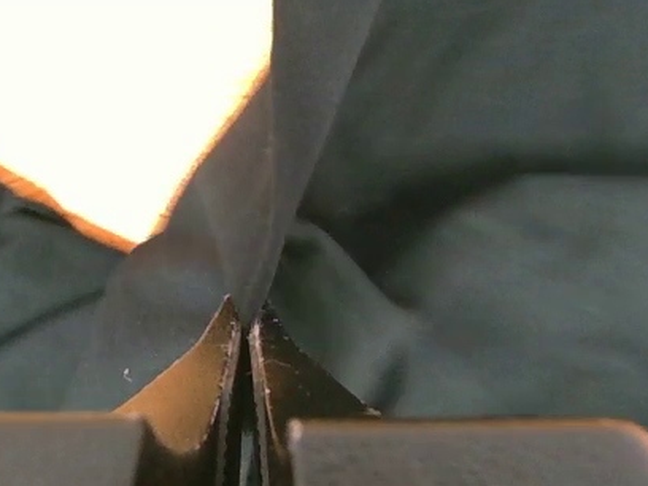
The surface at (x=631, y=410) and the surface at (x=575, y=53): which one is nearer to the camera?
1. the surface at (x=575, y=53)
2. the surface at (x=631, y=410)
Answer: 1. the surface at (x=575, y=53)
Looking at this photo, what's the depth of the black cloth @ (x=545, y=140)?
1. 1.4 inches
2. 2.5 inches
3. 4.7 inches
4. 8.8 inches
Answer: 4. 8.8 inches
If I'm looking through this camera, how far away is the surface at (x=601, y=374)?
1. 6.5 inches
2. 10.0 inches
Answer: 2. 10.0 inches
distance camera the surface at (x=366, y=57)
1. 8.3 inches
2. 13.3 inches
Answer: 1. 8.3 inches
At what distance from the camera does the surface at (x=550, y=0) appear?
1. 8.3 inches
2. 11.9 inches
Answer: 1. 8.3 inches
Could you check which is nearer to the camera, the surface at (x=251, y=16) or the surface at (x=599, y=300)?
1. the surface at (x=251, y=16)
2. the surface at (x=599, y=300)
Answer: 1. the surface at (x=251, y=16)
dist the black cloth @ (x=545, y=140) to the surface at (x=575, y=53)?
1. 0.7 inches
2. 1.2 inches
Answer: 2. 1.2 inches
